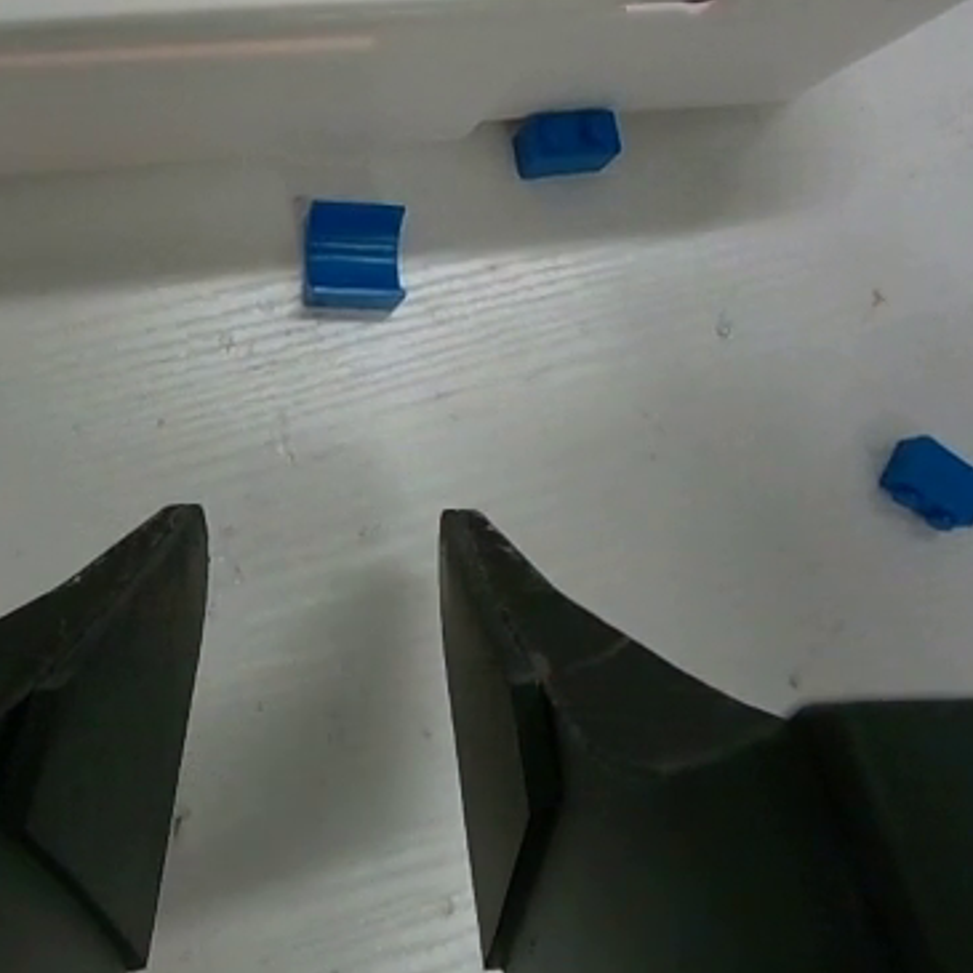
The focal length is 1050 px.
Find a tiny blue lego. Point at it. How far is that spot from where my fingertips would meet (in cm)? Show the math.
Where the fingertips would meet: at (336, 531), depth ≈ 14.9 cm
Tiny blue lego: at (931, 481), depth ≈ 18.7 cm
Ahead = object depth − fingertip depth = 18.7 − 14.9 = 3.8 cm
Right of the fingertips ≈ 10.6 cm
Down from the fingertips ≈ -0.5 cm
Distance = √(ahead² + right² + down²) = √(3.8² + 10.6² + (-0.5)²) = 11.3 cm
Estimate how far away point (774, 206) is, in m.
0.196
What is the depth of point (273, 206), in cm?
17.9
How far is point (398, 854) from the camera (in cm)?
16.8
